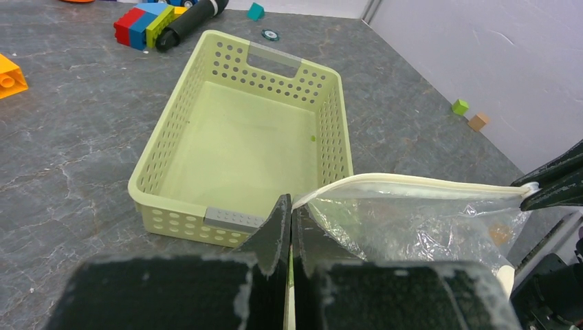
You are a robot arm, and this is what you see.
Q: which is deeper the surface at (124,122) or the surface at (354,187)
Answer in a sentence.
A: Comparing the surface at (124,122) with the surface at (354,187), the object at greater depth is the surface at (124,122).
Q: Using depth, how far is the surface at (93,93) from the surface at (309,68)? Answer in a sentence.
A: Between the surface at (93,93) and the surface at (309,68), the distance is 29.8 centimetres.
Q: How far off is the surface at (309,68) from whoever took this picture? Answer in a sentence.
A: The distance between the camera and the surface at (309,68) comes out to 45.2 centimetres.
